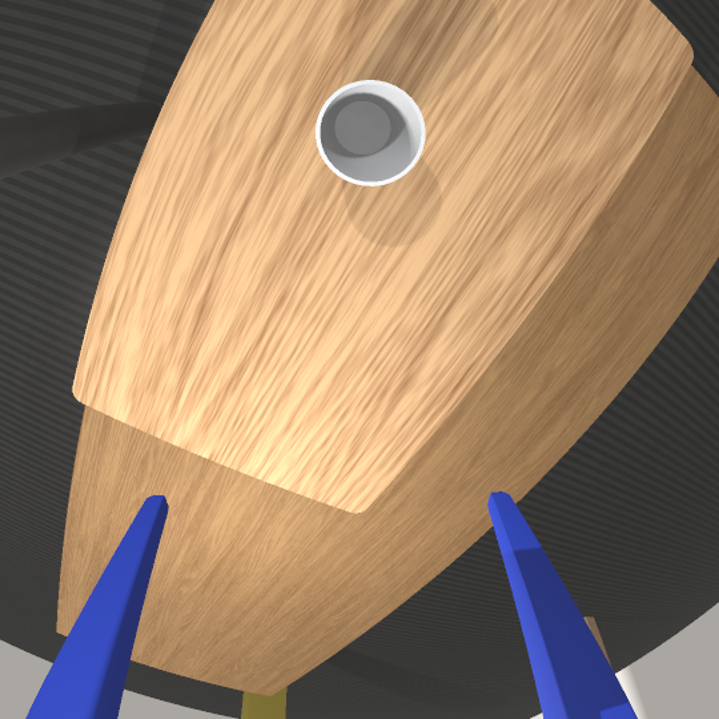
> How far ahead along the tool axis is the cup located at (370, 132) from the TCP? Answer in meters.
0.326
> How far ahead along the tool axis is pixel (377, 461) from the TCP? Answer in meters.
0.330
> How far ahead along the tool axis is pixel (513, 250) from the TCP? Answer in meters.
0.329
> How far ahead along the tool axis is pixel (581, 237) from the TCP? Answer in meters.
0.329
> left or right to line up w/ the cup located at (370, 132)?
right
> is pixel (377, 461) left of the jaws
nope
